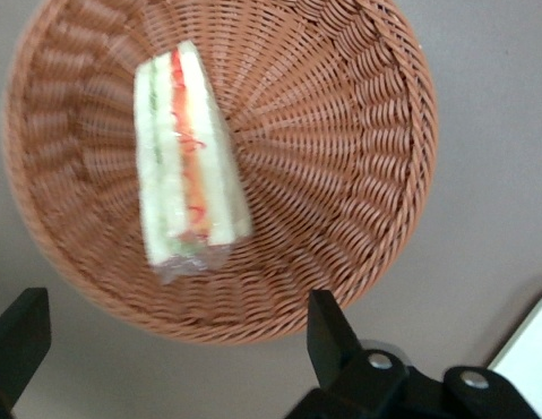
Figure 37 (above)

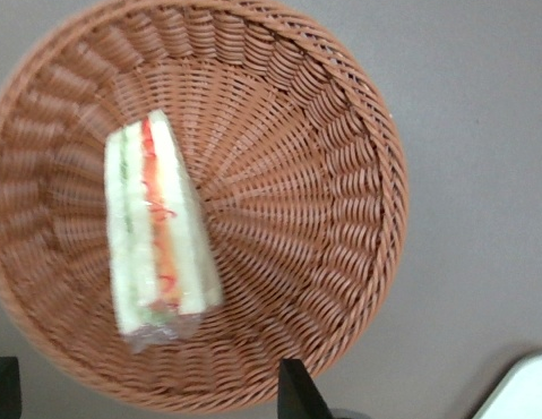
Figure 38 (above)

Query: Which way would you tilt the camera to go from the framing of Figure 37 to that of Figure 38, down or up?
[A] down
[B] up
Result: B
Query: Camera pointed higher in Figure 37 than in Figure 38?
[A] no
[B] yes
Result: A
